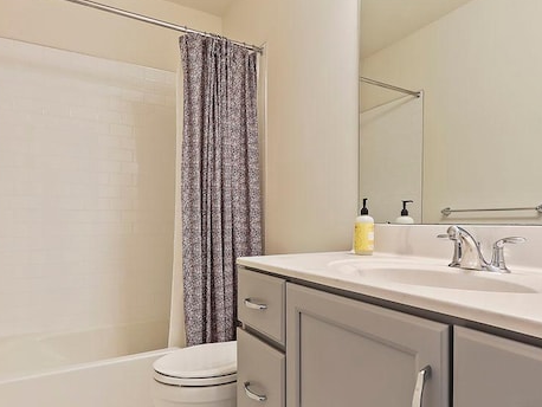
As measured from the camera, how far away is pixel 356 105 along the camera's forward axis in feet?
5.15

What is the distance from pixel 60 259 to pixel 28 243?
19 centimetres

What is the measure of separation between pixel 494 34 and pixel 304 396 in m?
1.12

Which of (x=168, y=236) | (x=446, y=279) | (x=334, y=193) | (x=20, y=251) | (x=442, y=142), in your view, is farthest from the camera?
(x=168, y=236)

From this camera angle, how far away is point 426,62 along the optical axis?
4.27 feet

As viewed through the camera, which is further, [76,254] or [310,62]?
[76,254]

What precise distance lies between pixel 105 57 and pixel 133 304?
1606 mm

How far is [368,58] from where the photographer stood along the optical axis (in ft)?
5.00

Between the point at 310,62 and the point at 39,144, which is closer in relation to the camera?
the point at 310,62

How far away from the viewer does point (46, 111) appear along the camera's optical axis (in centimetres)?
222

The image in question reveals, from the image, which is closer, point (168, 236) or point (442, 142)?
point (442, 142)

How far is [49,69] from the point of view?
223 centimetres

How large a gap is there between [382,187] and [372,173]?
0.28 ft

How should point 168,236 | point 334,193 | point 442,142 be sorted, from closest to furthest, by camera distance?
point 442,142 → point 334,193 → point 168,236

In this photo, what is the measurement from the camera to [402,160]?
1388 mm

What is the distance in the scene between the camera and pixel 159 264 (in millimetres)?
2518

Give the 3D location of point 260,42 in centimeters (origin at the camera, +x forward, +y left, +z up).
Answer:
(218, 6, 93)

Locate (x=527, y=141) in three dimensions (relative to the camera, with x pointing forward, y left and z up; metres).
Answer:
(0.99, -0.68, 0.16)

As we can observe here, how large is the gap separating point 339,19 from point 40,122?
178 centimetres

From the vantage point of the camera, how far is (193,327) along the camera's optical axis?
1845 millimetres

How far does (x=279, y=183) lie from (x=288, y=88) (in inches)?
19.4

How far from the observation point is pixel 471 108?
1.15 meters

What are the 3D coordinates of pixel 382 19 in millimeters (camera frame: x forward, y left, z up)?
(1486, -439, 719)
